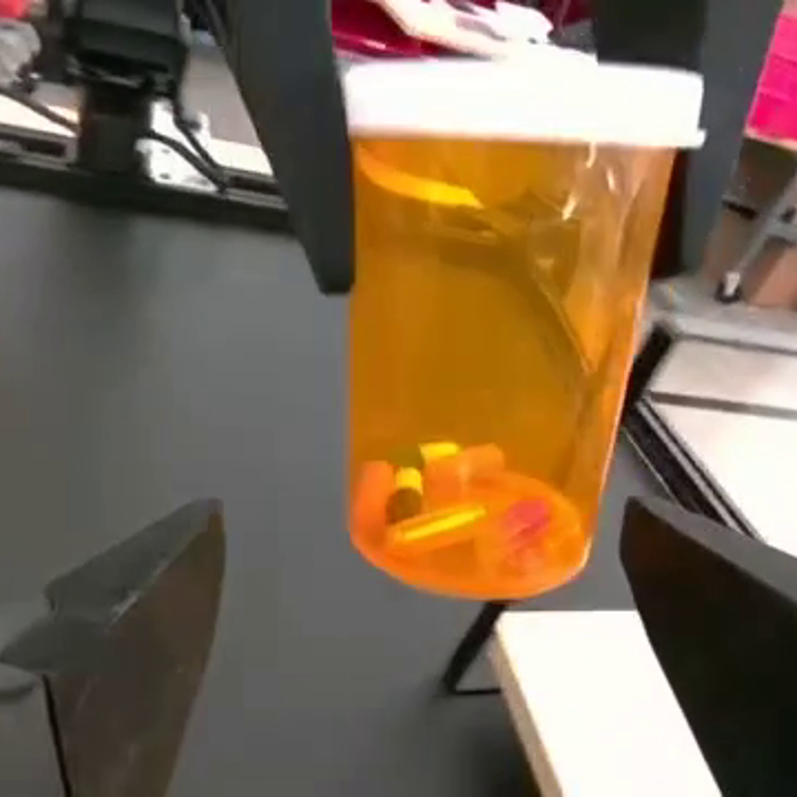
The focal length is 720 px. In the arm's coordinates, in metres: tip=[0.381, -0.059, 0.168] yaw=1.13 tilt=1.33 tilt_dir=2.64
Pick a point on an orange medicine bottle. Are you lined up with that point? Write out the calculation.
Orange medicine bottle: at (501, 333)
Spot straight below the gripper: (423, 523)
Gap right in the image ~ -0.002 m
Gap up in the image ~ -0.004 m
Image right, in the arm's axes = (cos(yaw), sin(yaw)) = (cos(1.13), sin(1.13)) = (0.427, 0.904)
Image up, in the arm's axes = (-sin(yaw), cos(yaw)) = (-0.904, 0.427)
Move = gap right * image right + gap up * image up = -0.002 * (0.427, 0.904) + (-0.004) * (-0.904, 0.427) = (0.003, -0.004) m
New position = tip + move = (0.381, -0.059) + (0.003, -0.004) = (0.384, -0.063) m
Length of the move = sqrt(0.003**2 + (-0.004)**2) = 0.005 m
Lined up (within 0.02 m)? 0.005 < 0.02, so yes
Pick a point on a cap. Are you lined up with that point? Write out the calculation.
Cap: at (523, 105)
Spot straight below the gripper: (423, 523)
Gap right in the image ~ -0.009 m (as if seen from straight overhead; perspective puts the point's pixel right of the landing spot)
Gap up in the image ~ -0.002 m
Image right, in the arm's axes = (cos(yaw), sin(yaw)) = (cos(1.13), sin(1.13)) = (0.427, 0.904)
Image up, in the arm's axes = (-sin(yaw), cos(yaw)) = (-0.904, 0.427)
Move = gap right * image right + gap up * image up = -0.009 * (0.427, 0.904) + (-0.002) * (-0.904, 0.427) = (-0.002, -0.009) m
New position = tip + move = (0.381, -0.059) + (-0.002, -0.009) = (0.379, -0.068) m
Length of the move = sqrt((-0.002)**2 + (-0.009)**2) = 0.009 m
Lined up (within 0.02 m)? 0.009 < 0.02, so yes
